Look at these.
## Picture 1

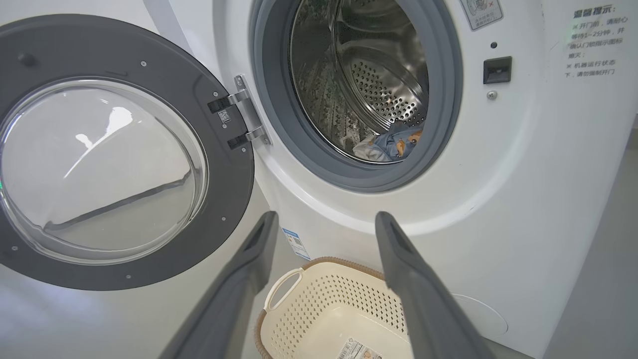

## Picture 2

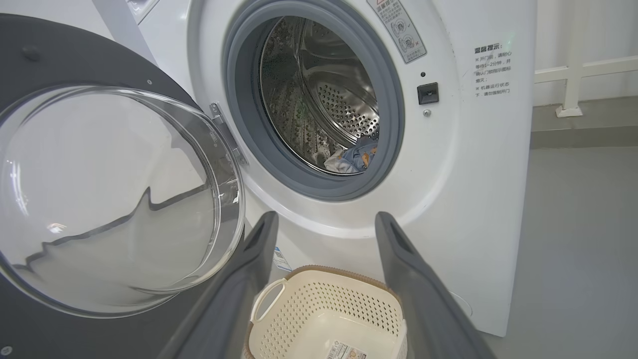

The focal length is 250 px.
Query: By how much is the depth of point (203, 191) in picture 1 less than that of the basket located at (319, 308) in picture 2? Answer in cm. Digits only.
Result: 13.1
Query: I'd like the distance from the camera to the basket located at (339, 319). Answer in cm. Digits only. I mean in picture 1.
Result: 50.8
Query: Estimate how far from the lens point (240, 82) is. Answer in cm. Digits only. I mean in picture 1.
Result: 39.3
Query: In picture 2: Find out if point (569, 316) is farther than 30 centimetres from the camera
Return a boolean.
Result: True
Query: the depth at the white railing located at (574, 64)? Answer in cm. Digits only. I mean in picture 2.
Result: 66.6
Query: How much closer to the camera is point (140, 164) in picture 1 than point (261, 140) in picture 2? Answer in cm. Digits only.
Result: 9.9
